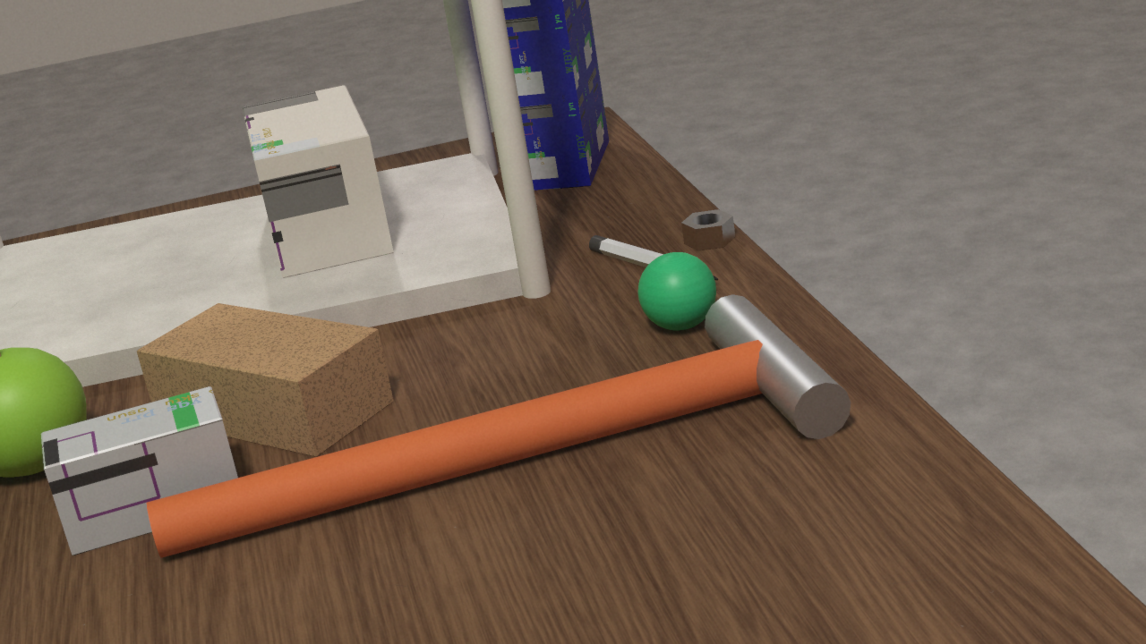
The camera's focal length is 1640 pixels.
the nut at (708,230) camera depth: 36.4 inches.
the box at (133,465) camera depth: 28.1 inches.
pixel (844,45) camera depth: 163.3 inches.
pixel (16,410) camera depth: 30.1 inches.
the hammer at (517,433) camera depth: 28.5 inches.
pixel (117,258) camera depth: 39.9 inches.
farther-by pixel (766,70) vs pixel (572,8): 118.8 inches.
